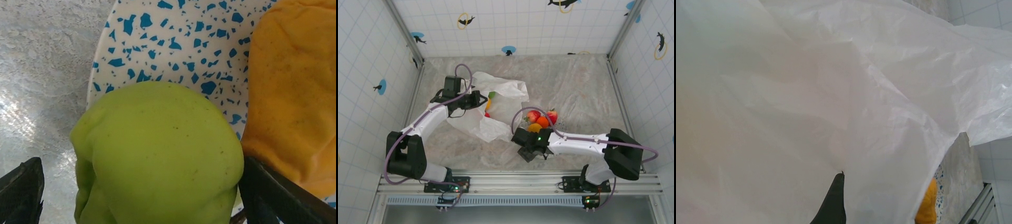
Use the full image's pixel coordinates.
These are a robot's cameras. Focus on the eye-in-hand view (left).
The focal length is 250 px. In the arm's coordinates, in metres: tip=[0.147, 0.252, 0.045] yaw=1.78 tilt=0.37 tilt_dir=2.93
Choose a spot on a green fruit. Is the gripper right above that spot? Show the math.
Green fruit: at (157, 162)
Going straight down, the gripper lands at: (142, 170)
Error right in the picture ≈ 0.001 m
Error up in the picture ≈ 0.013 m
Picture right, in the arm's axes = (cos(yaw), sin(yaw)) = (cos(1.78), sin(1.78)) = (-0.208, 0.978)
Picture up, in the arm's axes = (-sin(yaw), cos(yaw)) = (-0.978, -0.208)
Move = error right * picture right + error up * picture up = 0.001 * (-0.208, 0.978) + 0.013 * (-0.978, -0.208) = (-0.013, -0.002) m
Goal = tip + move = (0.147, 0.252) + (-0.013, -0.002) = (0.134, 0.250) m
Length of the move = sqrt((-0.013)^2 + (-0.002)^2) = 0.013 m
Lined up (within 0.02 m)? 0.013 < 0.02, so yes
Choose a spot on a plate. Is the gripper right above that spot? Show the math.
Plate: at (186, 0)
Going straight down, the gripper lands at: (142, 170)
Error right in the picture ≈ 0.027 m
Error up in the picture ≈ 0.068 m
Picture right, in the arm's axes = (cos(yaw), sin(yaw)) = (cos(1.78), sin(1.78)) = (-0.208, 0.978)
Picture up, in the arm's axes = (-sin(yaw), cos(yaw)) = (-0.978, -0.208)
Move = error right * picture right + error up * picture up = 0.027 * (-0.208, 0.978) + 0.068 * (-0.978, -0.208) = (-0.072, 0.012) m
Goal = tip + move = (0.147, 0.252) + (-0.072, 0.012) = (0.075, 0.264) m
Length of the move = sqrt((-0.072)^2 + 0.012^2) = 0.073 m
Lined up (within 0.02 m)? 0.073 >= 0.02, so no
